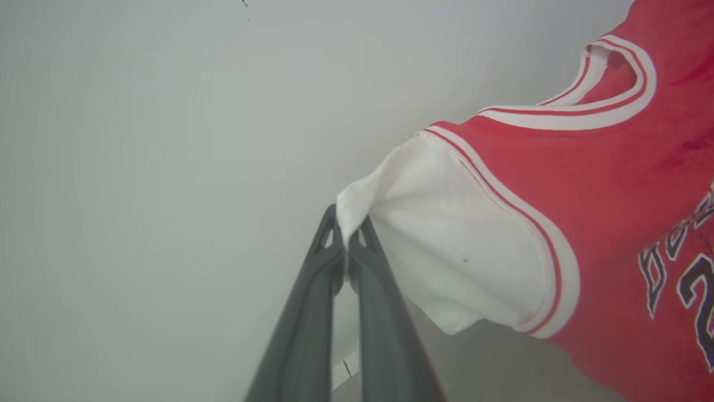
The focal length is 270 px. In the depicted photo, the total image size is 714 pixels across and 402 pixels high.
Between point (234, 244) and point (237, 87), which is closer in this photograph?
point (237, 87)

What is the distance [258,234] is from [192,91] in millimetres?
224

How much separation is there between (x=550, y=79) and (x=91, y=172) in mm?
739

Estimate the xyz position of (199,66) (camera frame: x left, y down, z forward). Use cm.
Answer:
(19.0, -15.4, 32.4)

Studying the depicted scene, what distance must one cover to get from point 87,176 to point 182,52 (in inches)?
7.91

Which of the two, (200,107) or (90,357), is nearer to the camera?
(200,107)

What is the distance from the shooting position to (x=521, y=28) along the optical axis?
1.432 ft

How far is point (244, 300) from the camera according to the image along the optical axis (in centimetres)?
46.0

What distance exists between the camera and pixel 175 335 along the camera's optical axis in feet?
1.454

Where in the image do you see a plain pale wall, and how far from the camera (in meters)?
(168,168), 0.360 meters

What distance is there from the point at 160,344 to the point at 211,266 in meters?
0.171

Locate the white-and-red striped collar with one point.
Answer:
(618,105)

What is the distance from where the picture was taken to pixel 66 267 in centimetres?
36.6

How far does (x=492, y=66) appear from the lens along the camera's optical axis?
1.466ft

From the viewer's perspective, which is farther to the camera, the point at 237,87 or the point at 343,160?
the point at 343,160

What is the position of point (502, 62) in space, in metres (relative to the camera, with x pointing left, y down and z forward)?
(-0.248, -0.220, 0.451)

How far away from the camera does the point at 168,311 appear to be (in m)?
0.433

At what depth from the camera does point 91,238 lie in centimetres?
36.2

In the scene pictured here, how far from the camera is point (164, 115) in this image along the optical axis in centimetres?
33.4
